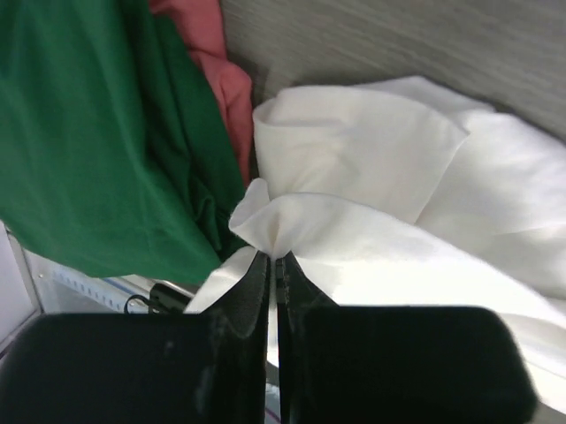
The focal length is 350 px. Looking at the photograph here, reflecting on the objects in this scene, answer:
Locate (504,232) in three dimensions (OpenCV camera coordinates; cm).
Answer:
(13.3, 1.1, 20.8)

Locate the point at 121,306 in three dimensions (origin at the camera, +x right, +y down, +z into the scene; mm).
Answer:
(-216, 124, 459)

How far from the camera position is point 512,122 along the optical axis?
17.4cm

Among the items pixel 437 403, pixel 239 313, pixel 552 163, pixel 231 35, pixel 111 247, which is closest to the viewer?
pixel 437 403

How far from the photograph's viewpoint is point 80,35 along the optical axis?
0.569 ft

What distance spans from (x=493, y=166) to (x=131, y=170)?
8.13 inches

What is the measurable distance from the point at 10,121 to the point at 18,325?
0.487 metres

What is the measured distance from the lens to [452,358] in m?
0.031

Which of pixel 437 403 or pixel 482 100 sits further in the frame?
pixel 482 100

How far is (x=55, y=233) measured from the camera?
9.78 inches

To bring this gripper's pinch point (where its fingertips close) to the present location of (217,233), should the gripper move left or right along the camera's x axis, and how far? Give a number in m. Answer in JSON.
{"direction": "left", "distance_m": 0.039}

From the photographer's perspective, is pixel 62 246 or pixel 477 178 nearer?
pixel 477 178

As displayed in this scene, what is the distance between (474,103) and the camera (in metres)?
0.183

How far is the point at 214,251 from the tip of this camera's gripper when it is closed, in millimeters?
82

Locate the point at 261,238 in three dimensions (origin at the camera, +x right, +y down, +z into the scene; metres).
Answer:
(-0.010, 0.011, 0.147)

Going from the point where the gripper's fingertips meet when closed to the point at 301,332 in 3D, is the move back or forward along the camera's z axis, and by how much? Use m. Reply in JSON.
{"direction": "back", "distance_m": 0.111}

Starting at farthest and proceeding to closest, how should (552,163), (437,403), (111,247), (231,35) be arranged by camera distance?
(111,247) > (231,35) > (552,163) > (437,403)

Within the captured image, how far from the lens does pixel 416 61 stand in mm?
182

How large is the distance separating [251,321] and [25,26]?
0.725ft

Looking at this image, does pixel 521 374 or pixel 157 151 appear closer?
pixel 521 374

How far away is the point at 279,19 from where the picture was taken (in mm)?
191

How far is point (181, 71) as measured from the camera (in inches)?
7.51

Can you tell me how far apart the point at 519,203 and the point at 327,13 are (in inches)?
5.88

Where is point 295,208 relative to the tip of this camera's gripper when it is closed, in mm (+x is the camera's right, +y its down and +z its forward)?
(9, -20, 8)

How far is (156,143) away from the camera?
0.625ft

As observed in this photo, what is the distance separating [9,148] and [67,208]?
0.060 metres

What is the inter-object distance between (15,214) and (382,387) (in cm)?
35.2
